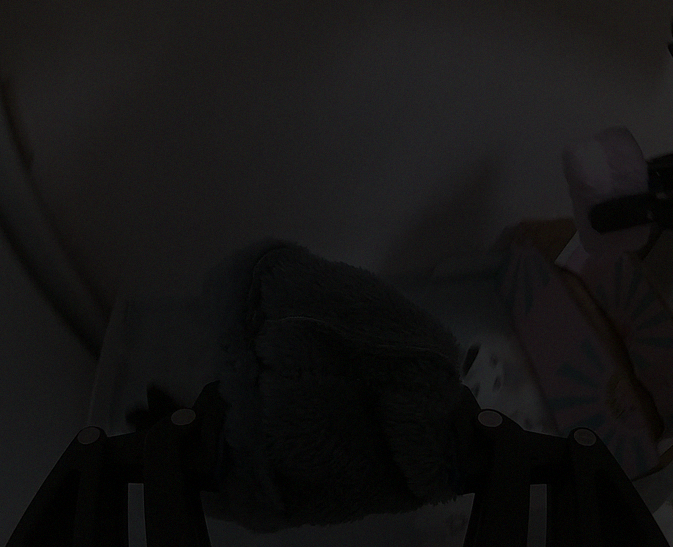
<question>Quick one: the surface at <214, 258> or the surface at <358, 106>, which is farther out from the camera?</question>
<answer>The surface at <214, 258></answer>
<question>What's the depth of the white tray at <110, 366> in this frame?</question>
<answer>289 mm</answer>
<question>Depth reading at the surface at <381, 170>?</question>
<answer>265 mm</answer>
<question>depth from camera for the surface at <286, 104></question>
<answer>218 mm</answer>
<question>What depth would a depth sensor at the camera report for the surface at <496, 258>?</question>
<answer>362 mm</answer>
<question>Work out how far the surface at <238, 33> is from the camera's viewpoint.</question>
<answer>177 mm</answer>
